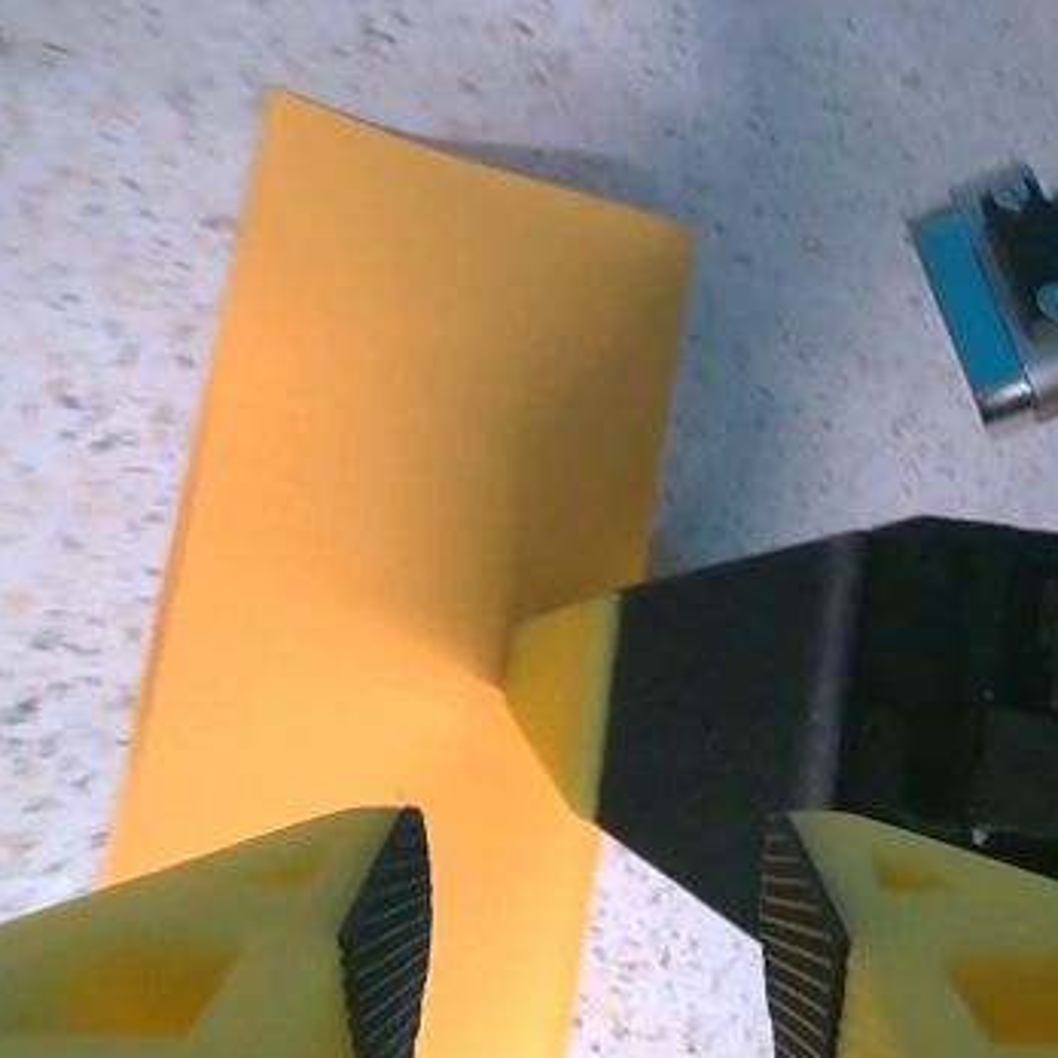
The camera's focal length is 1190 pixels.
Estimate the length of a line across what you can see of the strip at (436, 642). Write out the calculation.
Real size ≈ 6.9 cm
Edges: (164, 597), (591, 668)
Size in the image = √((591 - 164)² + (668 - 597)²) = 433 px
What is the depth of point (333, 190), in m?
0.20
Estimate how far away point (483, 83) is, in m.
0.23
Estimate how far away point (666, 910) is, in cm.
27.3
